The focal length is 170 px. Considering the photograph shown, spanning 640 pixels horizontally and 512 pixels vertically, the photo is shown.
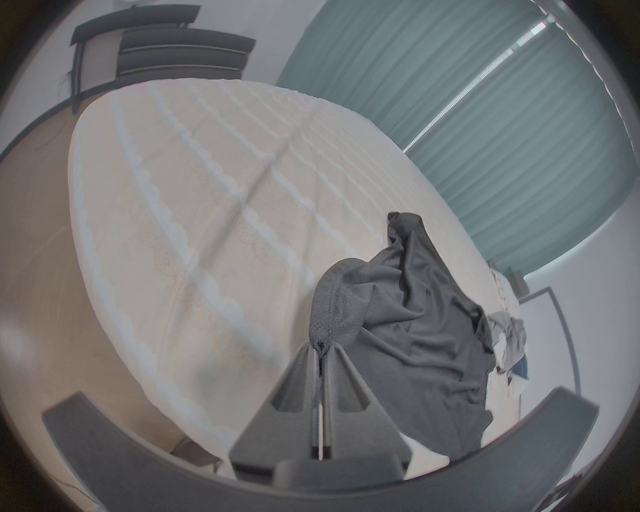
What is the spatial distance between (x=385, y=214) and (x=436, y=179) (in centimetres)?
138.3

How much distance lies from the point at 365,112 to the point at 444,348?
178.5cm

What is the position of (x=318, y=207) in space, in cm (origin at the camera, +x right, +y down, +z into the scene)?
(-0.2, -6.6, 22.8)

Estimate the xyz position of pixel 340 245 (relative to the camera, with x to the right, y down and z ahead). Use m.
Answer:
(0.026, -0.012, 0.216)

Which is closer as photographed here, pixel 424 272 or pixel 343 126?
pixel 424 272

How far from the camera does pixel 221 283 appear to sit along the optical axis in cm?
12.5

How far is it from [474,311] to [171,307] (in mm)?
586

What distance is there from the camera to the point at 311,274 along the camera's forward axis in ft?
0.570

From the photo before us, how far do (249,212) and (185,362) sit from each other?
0.143 metres

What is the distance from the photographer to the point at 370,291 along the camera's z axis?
18.3 centimetres

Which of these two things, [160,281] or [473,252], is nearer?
[160,281]

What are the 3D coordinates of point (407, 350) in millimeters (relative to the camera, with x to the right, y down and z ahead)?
(108, 117, 183)

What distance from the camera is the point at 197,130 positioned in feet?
0.574

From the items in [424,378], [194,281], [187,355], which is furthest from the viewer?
[424,378]

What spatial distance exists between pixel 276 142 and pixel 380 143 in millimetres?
667

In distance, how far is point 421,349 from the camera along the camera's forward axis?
0.203 meters

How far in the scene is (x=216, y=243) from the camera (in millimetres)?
135

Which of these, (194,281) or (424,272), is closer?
(194,281)

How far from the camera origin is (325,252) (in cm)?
19.8

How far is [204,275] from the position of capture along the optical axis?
0.393 feet

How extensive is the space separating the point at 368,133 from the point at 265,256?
835mm

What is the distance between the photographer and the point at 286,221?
188 mm

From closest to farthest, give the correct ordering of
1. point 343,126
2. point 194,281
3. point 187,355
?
point 187,355 → point 194,281 → point 343,126
